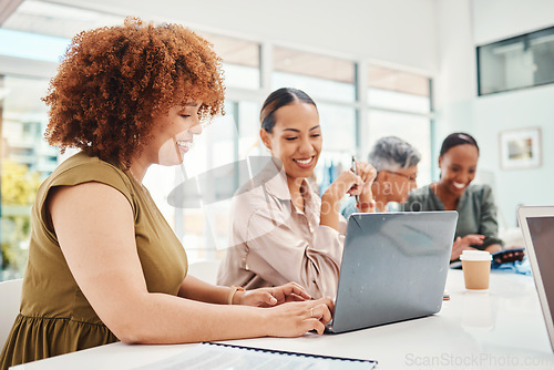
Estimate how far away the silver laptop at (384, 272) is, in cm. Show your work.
Opposite edges: (326, 330), (457, 214)
Real span ≈ 33.8 cm
Span in pixels = √((457 - 326)² + (330 - 214)²) = 175 px
Focal length ≈ 500 px
Depth = focal length · real span / span in pixels = 500 · 33.8 / 175 = 96.6 cm
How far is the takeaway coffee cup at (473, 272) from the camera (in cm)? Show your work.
Opposite edges: (476, 250), (476, 290)
Real span ≈ 11.3 cm
Span in pixels = 290 - 250 = 40 px
Depth = focal length · real span / span in pixels = 500 · 11.3 / 40 = 141.2 cm
